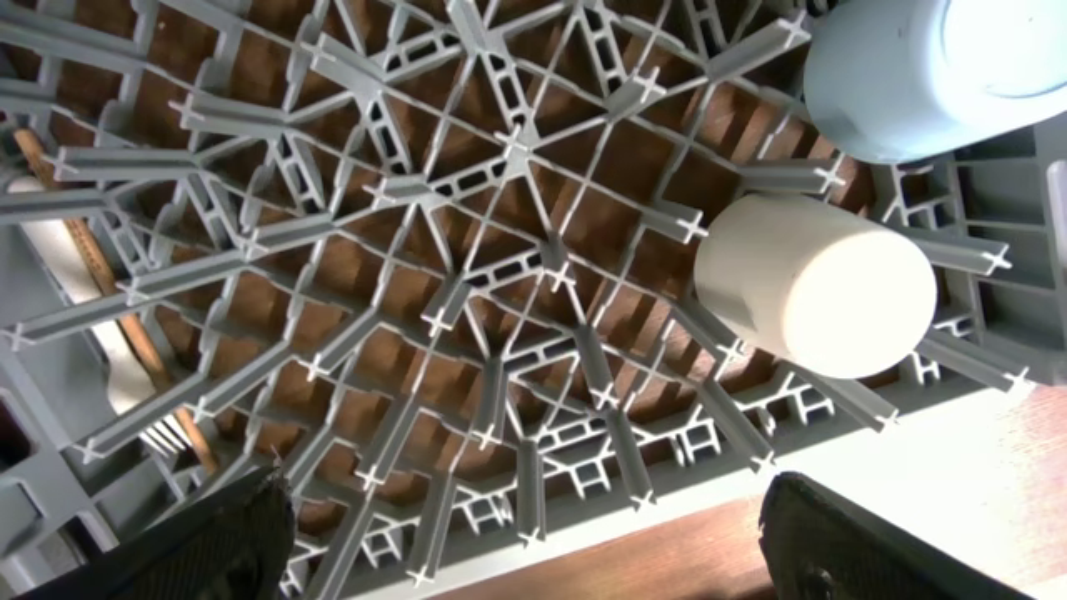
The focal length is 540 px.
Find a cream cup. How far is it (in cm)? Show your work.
Location: (816, 285)
Edge pixels: (784, 358), (845, 212)
Size in pixels = √((845 - 784)² + (358 - 212)²) = 158 px
True size ≈ 6.0 cm
Depth = focal length · true size / size in pixels = 540 · 6.0 / 158 = 20.5 cm
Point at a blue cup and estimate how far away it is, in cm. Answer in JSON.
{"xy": [934, 67], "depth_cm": 15.8}
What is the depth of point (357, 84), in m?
0.239
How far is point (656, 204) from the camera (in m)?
0.260
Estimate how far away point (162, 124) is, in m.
0.275
